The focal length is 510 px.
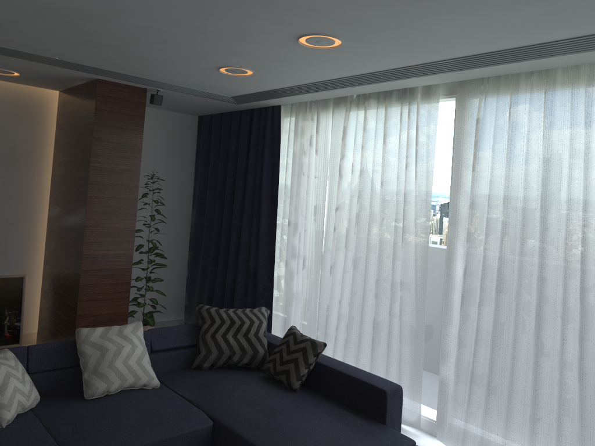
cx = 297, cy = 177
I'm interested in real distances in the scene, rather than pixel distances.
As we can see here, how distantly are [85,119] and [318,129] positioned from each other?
2.08 m

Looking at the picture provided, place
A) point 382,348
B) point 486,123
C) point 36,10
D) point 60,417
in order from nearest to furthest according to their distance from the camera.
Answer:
point 36,10
point 60,417
point 486,123
point 382,348

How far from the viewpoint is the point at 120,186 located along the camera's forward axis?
456 cm

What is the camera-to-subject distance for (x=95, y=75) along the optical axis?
14.1 ft

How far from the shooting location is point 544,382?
306 cm

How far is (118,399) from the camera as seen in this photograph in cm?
319

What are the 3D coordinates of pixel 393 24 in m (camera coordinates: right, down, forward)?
(0.48, -0.76, 2.56)

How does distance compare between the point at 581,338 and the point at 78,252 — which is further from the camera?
the point at 78,252

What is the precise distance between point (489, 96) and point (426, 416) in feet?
7.76

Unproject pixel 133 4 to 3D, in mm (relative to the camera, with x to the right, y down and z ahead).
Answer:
(-811, -854, 2535)

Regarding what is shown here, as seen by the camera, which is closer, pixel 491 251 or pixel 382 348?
pixel 491 251

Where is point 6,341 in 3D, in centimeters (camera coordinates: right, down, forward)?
(-282, 158, 496)

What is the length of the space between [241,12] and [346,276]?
2.58m

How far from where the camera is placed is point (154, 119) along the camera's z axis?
231 inches

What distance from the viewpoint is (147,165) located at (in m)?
5.82

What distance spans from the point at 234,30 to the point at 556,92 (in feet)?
6.46

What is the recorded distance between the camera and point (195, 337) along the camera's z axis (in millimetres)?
3996

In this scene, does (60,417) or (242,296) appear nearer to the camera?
(60,417)

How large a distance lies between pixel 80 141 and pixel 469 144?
3302 millimetres

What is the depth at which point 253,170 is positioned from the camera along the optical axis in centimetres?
536

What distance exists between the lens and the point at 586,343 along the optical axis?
9.49 ft

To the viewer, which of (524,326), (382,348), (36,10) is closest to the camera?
(36,10)

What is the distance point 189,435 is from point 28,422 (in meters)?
0.89
